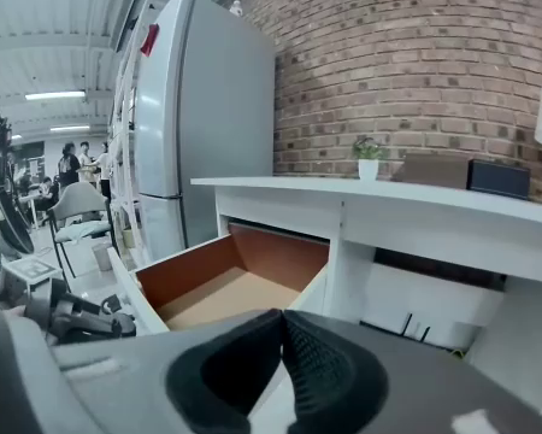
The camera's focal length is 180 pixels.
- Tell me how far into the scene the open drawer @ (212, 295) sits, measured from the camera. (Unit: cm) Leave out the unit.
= 38.2
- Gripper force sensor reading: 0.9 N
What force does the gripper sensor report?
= 0.9 N
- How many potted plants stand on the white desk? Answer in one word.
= One
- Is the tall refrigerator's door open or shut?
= shut
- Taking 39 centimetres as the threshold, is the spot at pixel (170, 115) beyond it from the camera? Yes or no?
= yes
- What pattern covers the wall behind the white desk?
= brick pattern
